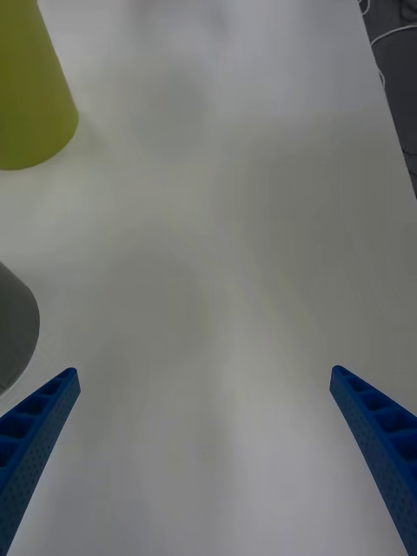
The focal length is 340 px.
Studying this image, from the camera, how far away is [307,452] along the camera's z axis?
0.313 metres

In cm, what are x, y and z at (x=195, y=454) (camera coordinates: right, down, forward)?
(-1.1, 16.3, 31.7)

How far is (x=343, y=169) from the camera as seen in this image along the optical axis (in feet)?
1.416

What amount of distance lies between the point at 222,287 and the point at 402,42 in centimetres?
227.0

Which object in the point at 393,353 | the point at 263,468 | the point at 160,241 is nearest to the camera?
the point at 263,468

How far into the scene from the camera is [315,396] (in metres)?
0.331

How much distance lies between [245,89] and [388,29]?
2.052 m

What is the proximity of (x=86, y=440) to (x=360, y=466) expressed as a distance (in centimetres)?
25.6

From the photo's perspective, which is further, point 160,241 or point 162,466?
point 160,241

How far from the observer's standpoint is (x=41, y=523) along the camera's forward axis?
0.303 m

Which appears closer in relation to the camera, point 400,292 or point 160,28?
point 400,292

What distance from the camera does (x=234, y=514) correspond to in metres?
0.297

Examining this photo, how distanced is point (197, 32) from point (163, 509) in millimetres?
660

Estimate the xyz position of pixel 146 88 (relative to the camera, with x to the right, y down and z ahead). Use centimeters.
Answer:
(-9.2, -28.9, 51.1)

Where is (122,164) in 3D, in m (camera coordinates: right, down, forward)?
(-0.113, -0.155, 0.456)

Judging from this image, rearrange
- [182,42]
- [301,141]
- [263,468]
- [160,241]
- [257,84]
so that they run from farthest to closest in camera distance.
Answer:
[182,42] > [257,84] > [301,141] > [160,241] > [263,468]

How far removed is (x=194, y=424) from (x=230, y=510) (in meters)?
0.078

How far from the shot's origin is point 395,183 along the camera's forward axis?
419 mm

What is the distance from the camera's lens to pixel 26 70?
37.0 cm

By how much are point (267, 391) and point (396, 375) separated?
0.128 m

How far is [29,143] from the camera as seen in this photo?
0.434 m

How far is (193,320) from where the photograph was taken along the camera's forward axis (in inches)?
14.48

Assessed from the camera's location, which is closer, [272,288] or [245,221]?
[272,288]
